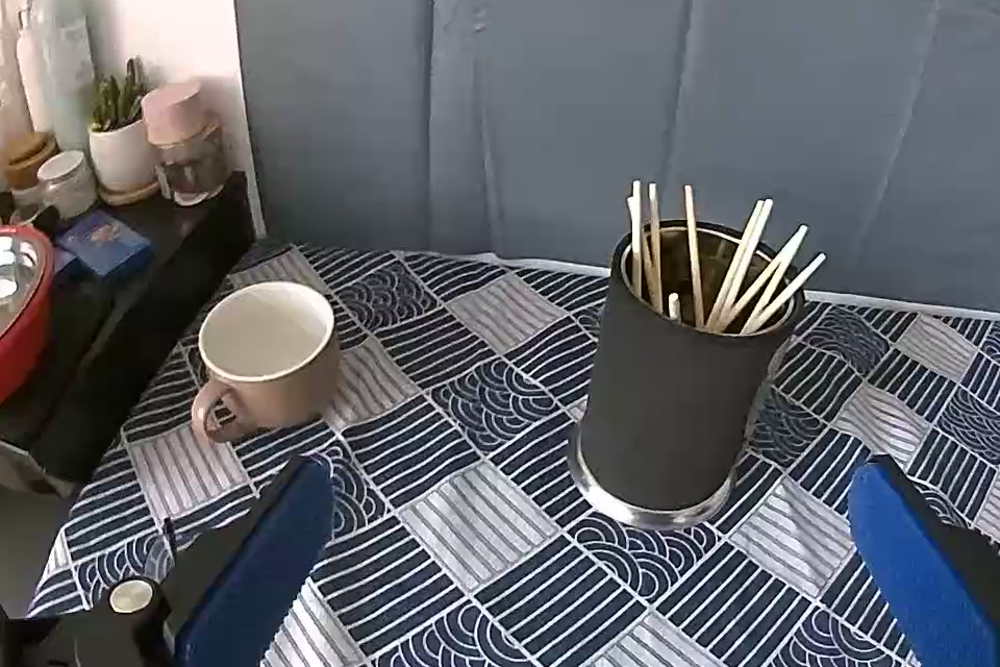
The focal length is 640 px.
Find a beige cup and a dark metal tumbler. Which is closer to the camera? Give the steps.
Beige cup: at (268, 343), depth ≈ 42.0 cm
Dark metal tumbler: at (673, 391), depth ≈ 33.4 cm
Comparison: 33.4 < 42.0
Answer: dark metal tumbler
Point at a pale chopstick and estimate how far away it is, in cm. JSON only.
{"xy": [759, 212], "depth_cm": 37.6}
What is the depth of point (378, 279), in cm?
56.4
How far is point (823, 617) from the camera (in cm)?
34.6
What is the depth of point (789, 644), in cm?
33.2
